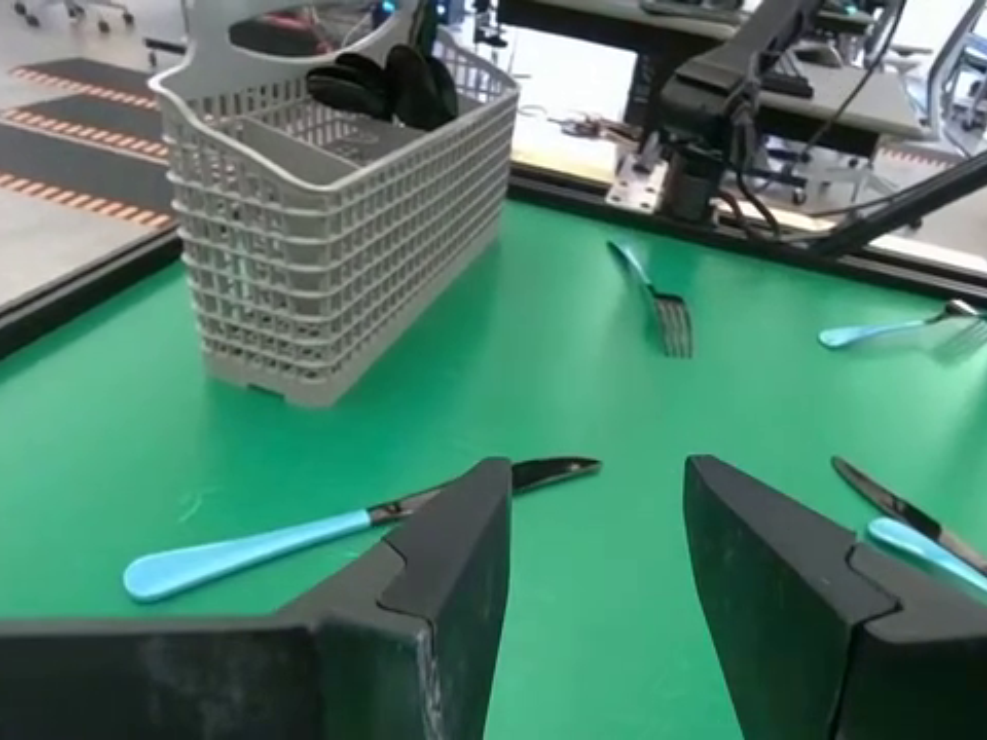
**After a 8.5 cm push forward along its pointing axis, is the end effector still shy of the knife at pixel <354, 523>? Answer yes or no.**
Yes

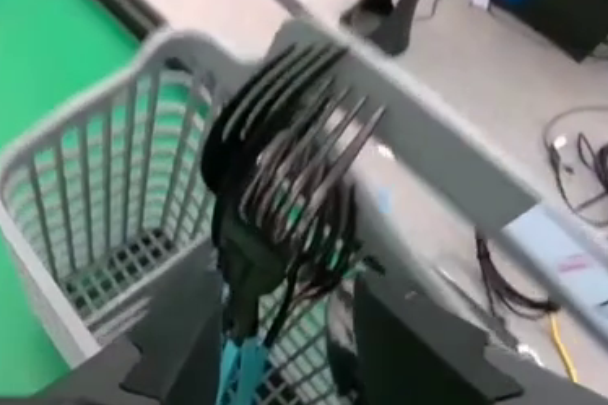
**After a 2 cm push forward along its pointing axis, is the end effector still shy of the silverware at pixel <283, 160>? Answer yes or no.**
Yes

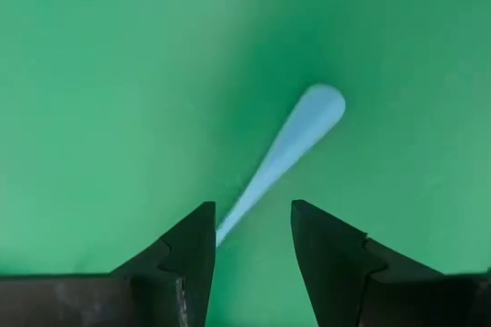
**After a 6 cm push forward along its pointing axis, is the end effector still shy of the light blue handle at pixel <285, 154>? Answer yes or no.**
No

